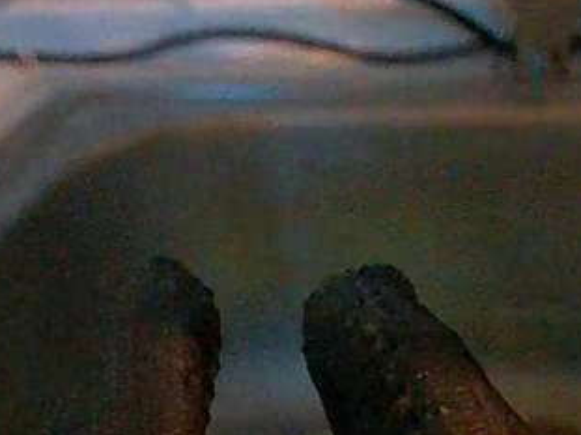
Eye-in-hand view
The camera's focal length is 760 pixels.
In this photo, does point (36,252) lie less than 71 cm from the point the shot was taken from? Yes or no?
Yes
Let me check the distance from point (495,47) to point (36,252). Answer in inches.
11.2 in
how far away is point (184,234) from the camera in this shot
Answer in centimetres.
37.2 cm
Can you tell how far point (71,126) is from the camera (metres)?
0.361 m
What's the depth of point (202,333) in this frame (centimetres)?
8.7 cm
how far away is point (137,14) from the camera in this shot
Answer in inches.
17.7 in
